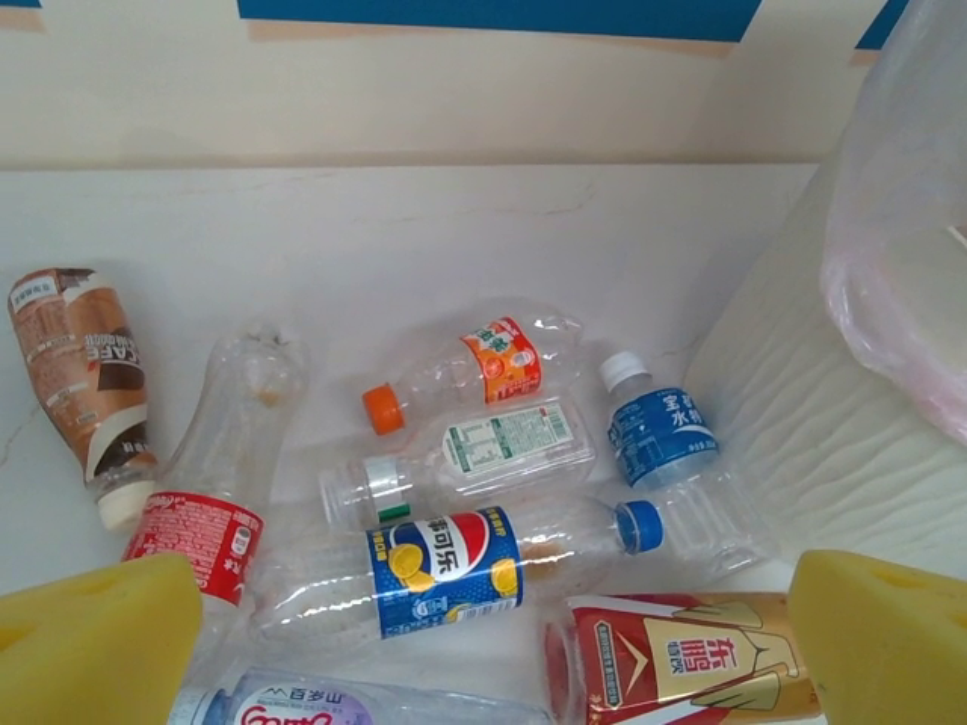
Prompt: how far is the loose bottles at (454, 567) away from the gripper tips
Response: approximately 0.224 m

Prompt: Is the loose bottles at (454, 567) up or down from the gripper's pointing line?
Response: down

